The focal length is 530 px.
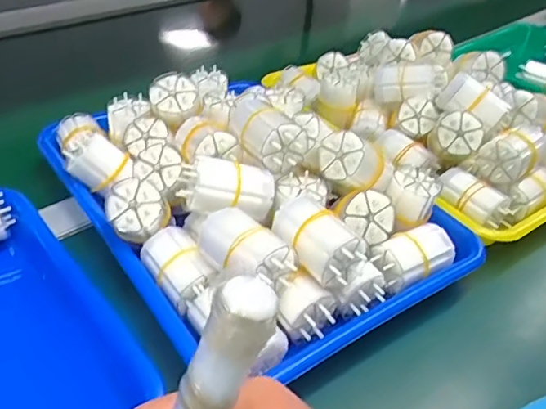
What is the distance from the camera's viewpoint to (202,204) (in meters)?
0.364

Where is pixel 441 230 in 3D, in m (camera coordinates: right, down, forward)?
(0.126, 0.019, 0.398)

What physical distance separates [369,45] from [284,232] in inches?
14.05

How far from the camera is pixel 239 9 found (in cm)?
246.6

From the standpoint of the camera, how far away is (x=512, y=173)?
44.2 cm

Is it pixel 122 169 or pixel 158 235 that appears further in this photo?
pixel 122 169

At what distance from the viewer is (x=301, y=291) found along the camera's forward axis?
337 millimetres

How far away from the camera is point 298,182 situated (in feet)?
1.298

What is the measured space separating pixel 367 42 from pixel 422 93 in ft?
0.462

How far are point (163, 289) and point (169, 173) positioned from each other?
91mm

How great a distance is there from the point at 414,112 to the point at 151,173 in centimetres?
26.3

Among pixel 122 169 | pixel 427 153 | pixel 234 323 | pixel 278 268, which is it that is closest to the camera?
pixel 234 323

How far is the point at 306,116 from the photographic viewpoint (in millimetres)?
421

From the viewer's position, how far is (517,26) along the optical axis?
3.022 ft

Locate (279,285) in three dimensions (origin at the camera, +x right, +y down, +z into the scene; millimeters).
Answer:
(4, 50, 328)

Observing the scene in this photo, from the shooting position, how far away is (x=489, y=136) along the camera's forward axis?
0.493 meters

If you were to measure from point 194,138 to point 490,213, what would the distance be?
0.814ft

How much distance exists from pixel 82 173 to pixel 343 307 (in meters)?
0.223

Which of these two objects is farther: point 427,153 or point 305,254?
point 427,153

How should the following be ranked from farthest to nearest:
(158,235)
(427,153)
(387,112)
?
(387,112), (427,153), (158,235)

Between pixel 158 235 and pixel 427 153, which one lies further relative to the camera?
pixel 427 153

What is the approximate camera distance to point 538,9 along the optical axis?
3.421ft

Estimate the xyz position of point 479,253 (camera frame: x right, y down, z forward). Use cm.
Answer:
(15.9, 3.8, 41.1)
